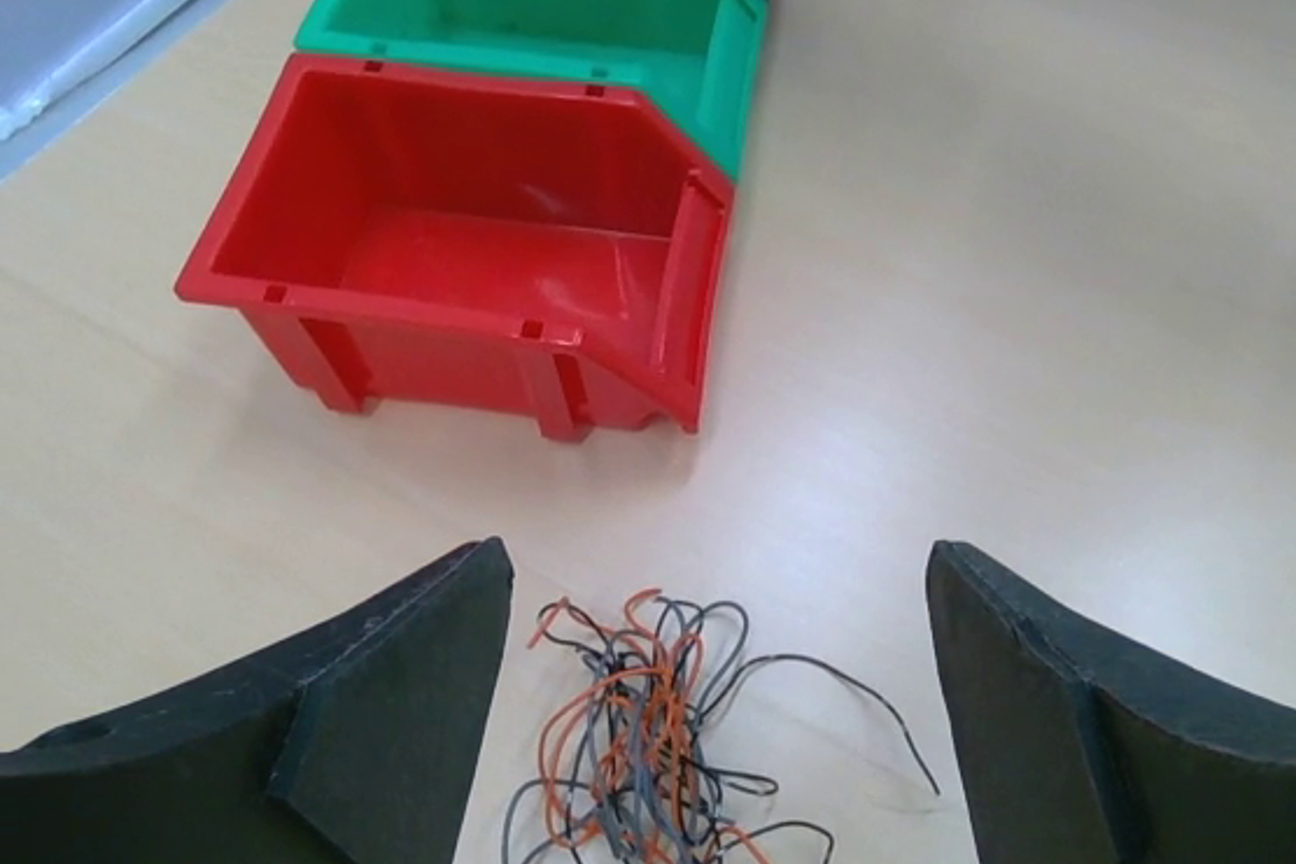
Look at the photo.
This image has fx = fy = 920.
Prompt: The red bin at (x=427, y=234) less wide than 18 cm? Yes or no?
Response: yes

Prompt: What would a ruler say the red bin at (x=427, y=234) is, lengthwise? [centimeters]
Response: 18.5

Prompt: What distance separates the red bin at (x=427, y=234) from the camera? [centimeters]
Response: 41.8

